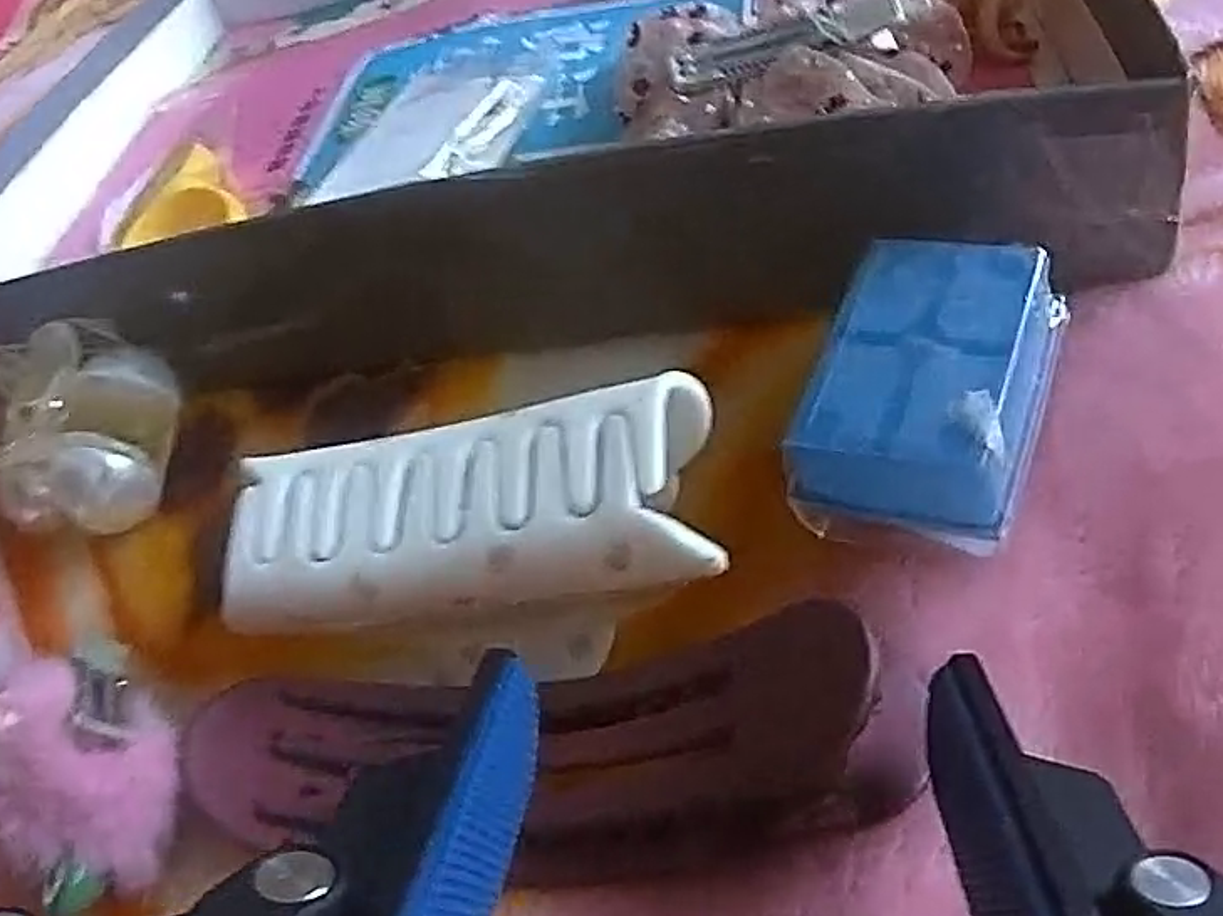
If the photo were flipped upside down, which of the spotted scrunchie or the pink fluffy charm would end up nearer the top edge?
The pink fluffy charm
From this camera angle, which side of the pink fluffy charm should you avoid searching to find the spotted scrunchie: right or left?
Left
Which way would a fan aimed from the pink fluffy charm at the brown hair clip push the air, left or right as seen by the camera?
Right
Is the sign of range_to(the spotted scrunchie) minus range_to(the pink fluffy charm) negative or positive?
Positive
